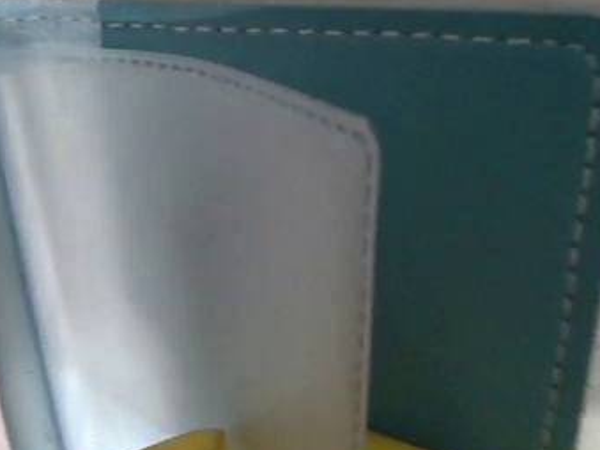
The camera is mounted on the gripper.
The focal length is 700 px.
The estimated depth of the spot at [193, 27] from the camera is 7.8 centimeters.
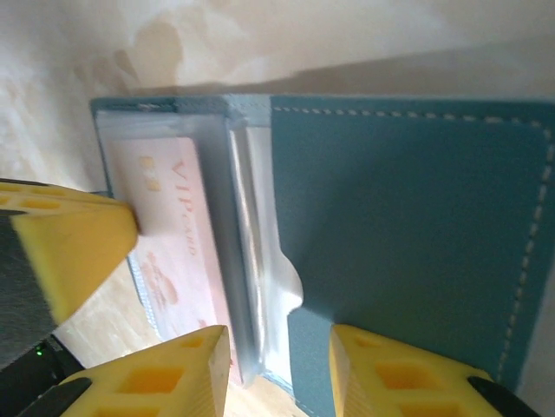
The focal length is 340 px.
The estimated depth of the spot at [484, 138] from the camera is 5.5 centimeters.
